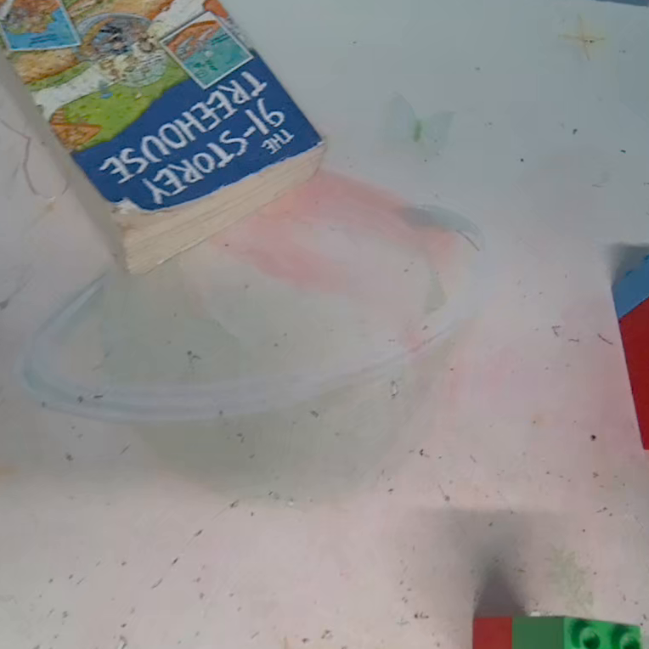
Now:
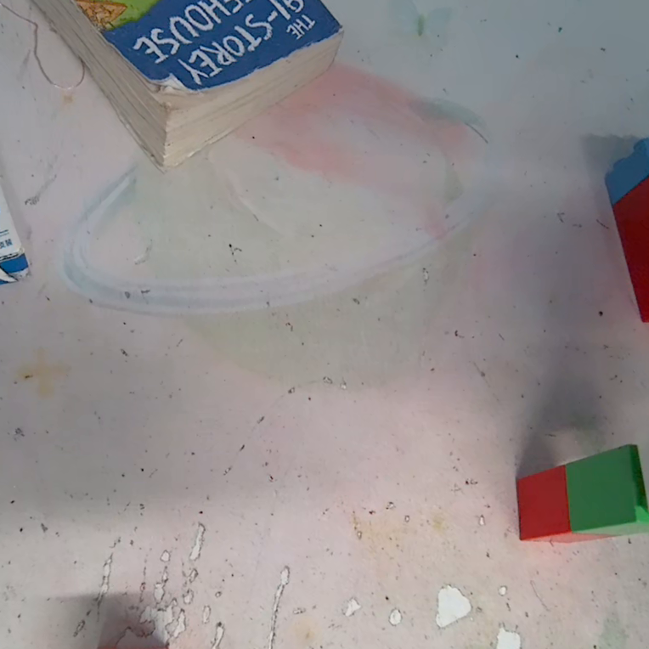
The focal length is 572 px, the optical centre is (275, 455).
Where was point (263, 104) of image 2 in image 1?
[238, 212]
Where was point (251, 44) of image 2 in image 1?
[222, 160]
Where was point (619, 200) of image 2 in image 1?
[624, 315]
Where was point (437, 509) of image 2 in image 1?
[379, 644]
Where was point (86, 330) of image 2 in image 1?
[34, 432]
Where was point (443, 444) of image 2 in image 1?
[394, 573]
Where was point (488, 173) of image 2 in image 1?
[475, 282]
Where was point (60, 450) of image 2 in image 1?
out of view
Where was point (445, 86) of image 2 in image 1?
[437, 191]
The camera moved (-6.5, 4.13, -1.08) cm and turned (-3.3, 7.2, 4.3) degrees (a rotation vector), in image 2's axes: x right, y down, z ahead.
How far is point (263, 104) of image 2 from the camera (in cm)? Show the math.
In image 1: (238, 212)
Lens distortion: small, but non-square pixels can throw off triangulation
Estimated depth ≈ 32.1 cm
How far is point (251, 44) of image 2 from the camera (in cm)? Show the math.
In image 1: (222, 160)
Lens distortion: small, but non-square pixels can throw off triangulation
Estimated depth ≈ 30.0 cm
